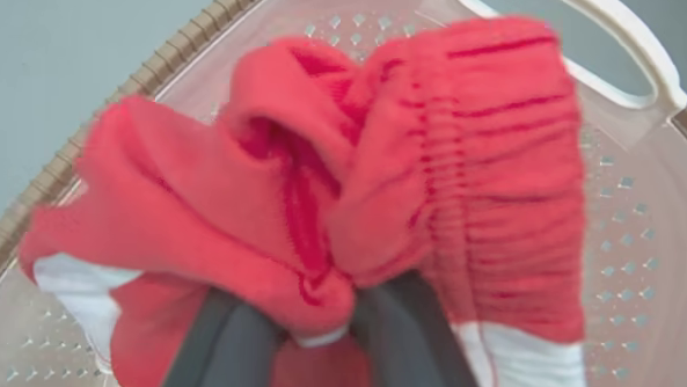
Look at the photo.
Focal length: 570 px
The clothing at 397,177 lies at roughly 75 mm from the camera.
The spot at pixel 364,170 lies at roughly 75 mm from the camera.
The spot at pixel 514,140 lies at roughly 74 mm from the camera.
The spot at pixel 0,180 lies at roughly 361 mm from the camera.
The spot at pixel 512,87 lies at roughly 75 mm from the camera.
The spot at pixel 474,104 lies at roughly 74 mm from the camera.
